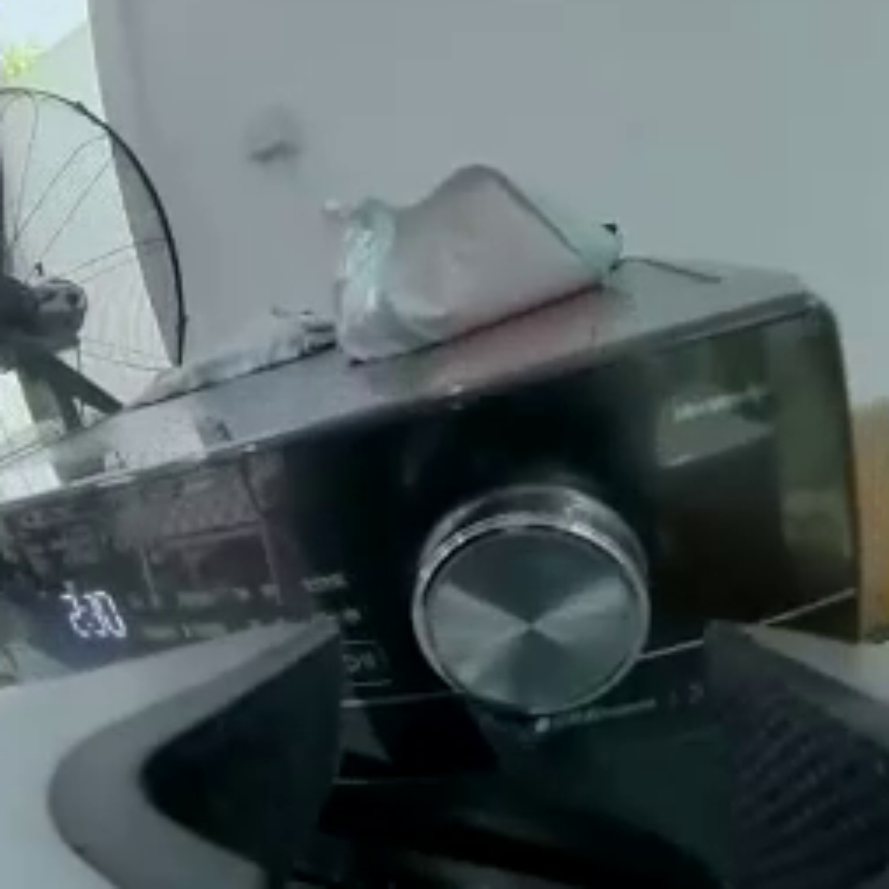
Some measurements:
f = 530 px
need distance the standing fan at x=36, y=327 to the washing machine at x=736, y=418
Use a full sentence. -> In the real scene, the standing fan at x=36, y=327 and the washing machine at x=736, y=418 are separated by 117.0cm, point to point.
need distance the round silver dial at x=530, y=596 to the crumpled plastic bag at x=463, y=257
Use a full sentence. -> In the real scene, the round silver dial at x=530, y=596 and the crumpled plastic bag at x=463, y=257 are separated by 18.8cm, point to point.
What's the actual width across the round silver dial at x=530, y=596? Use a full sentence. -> The width across the round silver dial at x=530, y=596 works out to 7.0cm.
